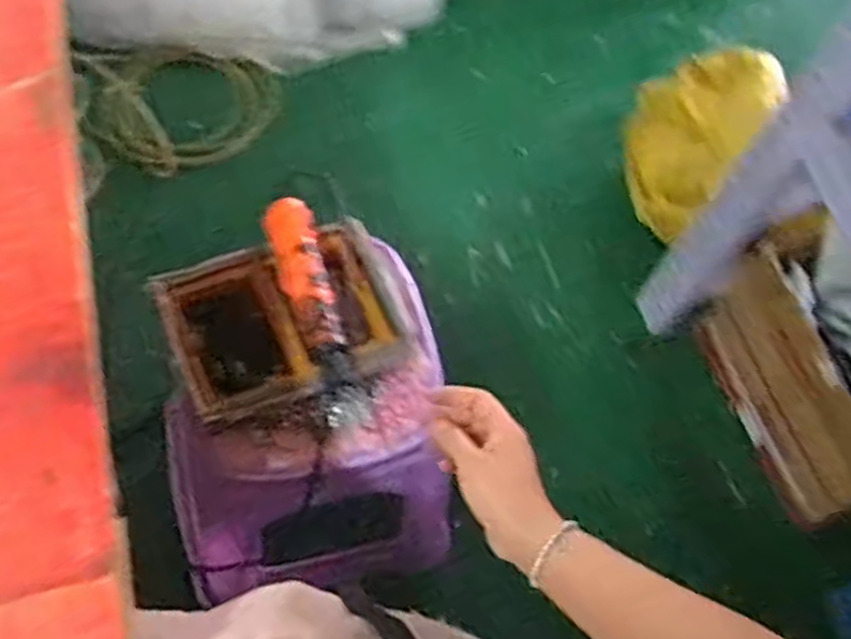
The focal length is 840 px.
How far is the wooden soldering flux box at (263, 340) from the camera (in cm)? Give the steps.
Endpoints: (171, 355), (392, 282)
Physical span ~ 25.4 cm
Span in the image = sqrt((392 - 171)**2 + (355 - 282)**2) = 233 px
Depth = focal length * physical span / span in the image = 840 * 25.4 / 233 = 91.6 cm
